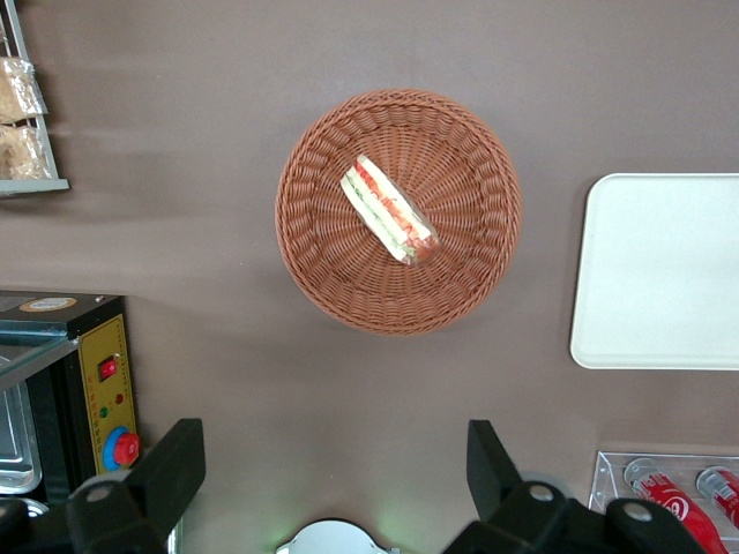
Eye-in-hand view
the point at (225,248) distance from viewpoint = 61.2 cm
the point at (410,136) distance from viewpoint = 55.4 cm
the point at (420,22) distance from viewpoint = 53.4 cm
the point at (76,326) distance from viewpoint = 53.1 cm
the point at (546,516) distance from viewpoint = 9.6 cm
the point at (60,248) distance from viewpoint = 62.0 cm
